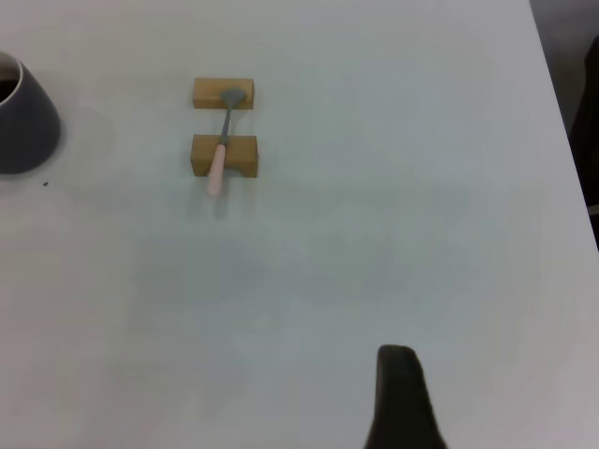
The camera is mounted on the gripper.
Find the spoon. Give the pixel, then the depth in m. x=220, y=154, 0.52 meters
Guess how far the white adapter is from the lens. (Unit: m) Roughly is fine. not visible
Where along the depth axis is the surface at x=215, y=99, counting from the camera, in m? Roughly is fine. about 0.59 meters
